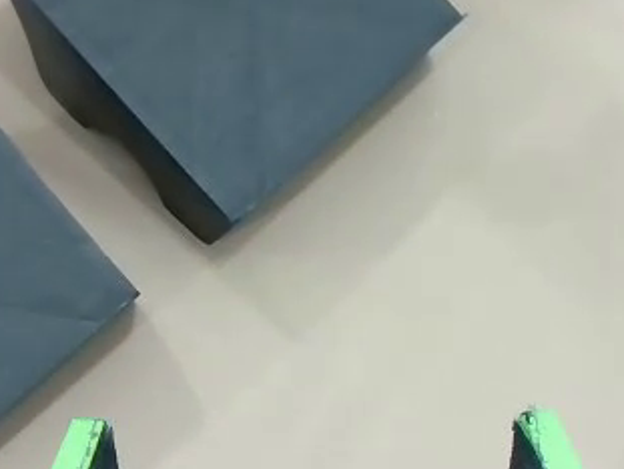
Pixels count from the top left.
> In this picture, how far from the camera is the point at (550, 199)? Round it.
Around 0.49 m.
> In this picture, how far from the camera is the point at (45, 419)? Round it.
Around 0.40 m.
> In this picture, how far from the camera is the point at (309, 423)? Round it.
Around 0.42 m.
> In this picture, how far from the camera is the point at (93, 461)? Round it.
Around 0.12 m.
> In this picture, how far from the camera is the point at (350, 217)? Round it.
Around 0.47 m.
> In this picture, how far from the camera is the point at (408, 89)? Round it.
Around 0.51 m.
